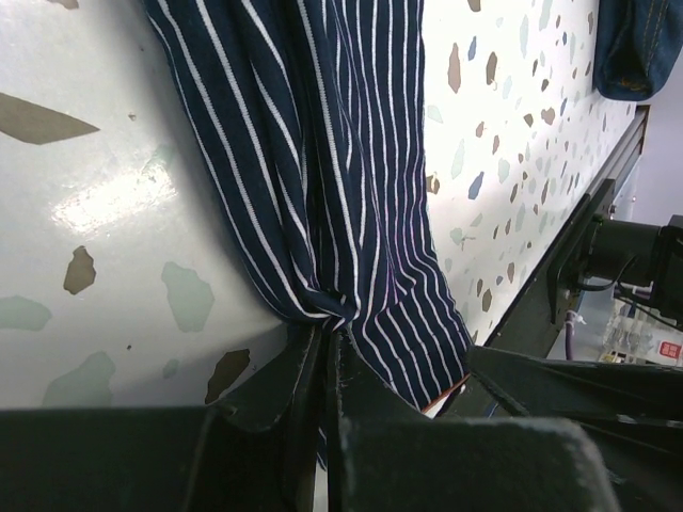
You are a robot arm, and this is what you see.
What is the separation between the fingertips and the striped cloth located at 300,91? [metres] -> 0.080 metres
